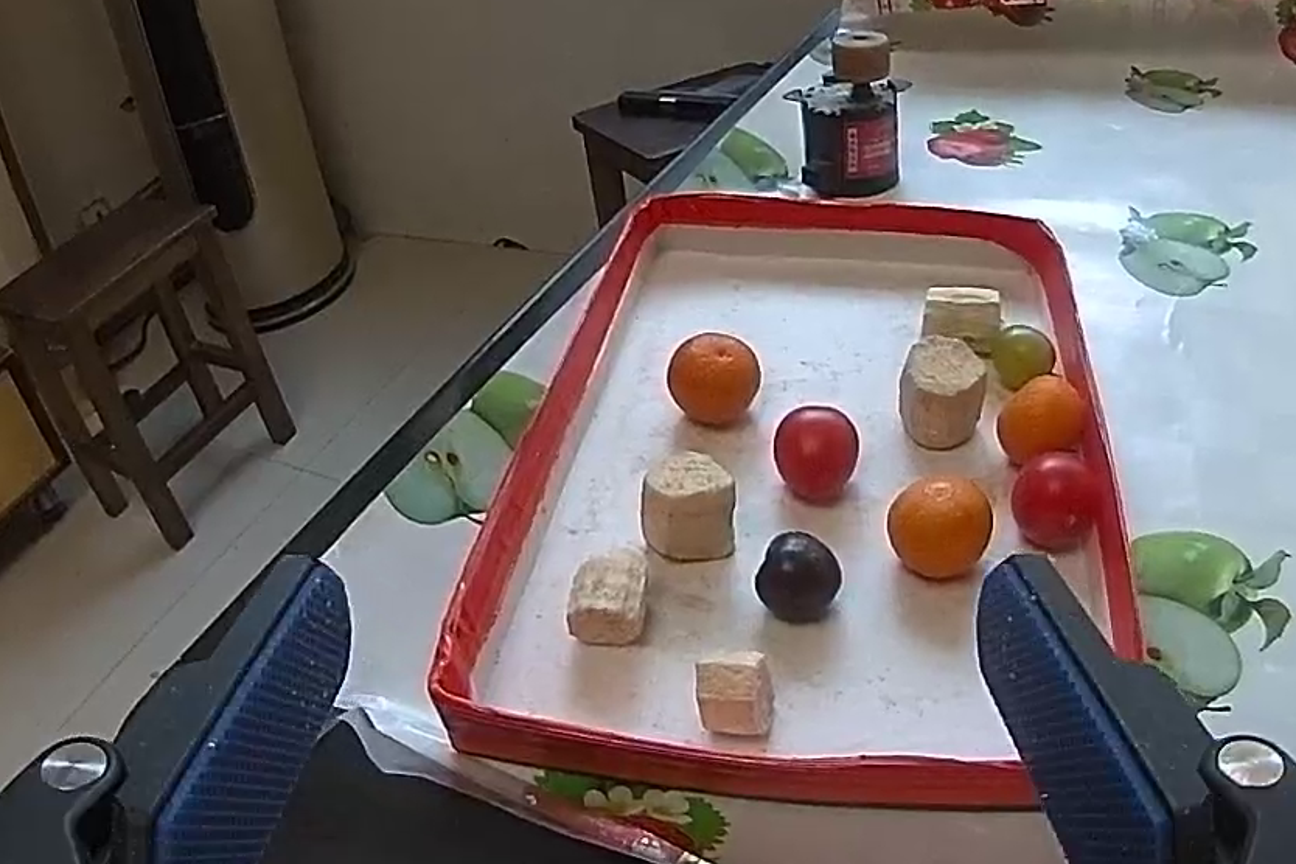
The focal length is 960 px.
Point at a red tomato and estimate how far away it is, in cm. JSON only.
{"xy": [816, 443], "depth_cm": 33.2}
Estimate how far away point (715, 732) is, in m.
0.26
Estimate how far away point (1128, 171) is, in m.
0.54
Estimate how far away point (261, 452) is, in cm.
165.7
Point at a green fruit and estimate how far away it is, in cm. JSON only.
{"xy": [1023, 351], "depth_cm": 37.5}
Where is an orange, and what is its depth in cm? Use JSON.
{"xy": [937, 521], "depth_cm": 29.2}
